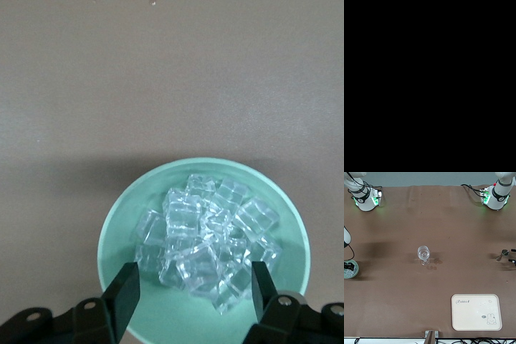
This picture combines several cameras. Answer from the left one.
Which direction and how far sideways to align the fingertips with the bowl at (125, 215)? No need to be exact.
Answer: 5 cm to the left
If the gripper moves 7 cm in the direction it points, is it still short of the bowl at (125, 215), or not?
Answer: no
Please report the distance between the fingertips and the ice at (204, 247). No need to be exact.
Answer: 4 cm
